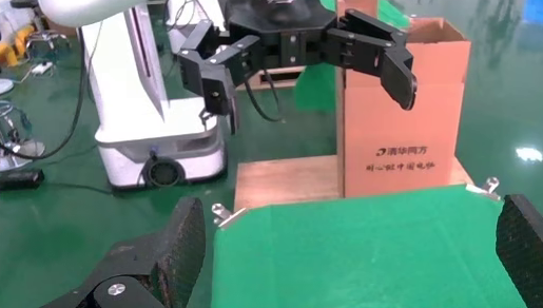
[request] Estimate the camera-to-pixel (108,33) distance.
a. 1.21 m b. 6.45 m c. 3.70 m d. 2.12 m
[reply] d.
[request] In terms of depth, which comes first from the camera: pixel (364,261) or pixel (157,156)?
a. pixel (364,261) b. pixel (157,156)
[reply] a.
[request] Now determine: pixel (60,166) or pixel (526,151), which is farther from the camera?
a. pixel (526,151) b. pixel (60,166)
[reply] b.
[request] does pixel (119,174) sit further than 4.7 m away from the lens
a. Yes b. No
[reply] b.
